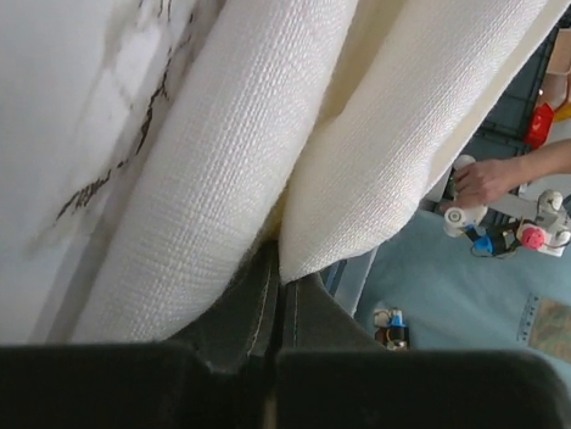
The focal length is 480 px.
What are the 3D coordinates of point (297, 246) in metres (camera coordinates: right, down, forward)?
(0.003, 0.008, 0.113)

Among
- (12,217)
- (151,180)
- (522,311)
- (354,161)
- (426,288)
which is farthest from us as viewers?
(426,288)

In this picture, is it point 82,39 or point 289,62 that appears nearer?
point 82,39

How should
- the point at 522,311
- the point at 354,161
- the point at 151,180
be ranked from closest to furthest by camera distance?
1. the point at 151,180
2. the point at 354,161
3. the point at 522,311

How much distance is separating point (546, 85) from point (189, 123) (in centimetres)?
248.0

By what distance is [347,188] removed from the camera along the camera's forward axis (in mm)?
108

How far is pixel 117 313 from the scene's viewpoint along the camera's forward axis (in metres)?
0.08

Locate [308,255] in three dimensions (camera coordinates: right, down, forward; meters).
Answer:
(0.006, 0.010, 0.113)

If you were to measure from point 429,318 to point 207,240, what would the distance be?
910 millimetres

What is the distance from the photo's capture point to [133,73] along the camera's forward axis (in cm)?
6.9

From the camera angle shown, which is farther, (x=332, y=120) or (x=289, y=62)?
(x=332, y=120)

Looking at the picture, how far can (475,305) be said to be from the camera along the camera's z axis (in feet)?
2.90

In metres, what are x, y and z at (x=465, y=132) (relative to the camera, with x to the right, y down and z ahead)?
(0.046, -0.021, 0.118)

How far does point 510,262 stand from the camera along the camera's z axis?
86.5cm

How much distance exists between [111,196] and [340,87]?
0.214 ft

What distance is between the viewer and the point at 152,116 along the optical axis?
78mm

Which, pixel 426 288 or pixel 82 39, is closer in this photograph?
pixel 82 39

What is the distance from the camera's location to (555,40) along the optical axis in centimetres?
220.5

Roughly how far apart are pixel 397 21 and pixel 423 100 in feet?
0.07

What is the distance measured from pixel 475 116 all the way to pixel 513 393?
10.0 centimetres

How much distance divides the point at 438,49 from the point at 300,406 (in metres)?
0.09

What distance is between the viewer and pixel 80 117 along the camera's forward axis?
0.206 feet

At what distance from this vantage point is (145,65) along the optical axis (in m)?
0.07
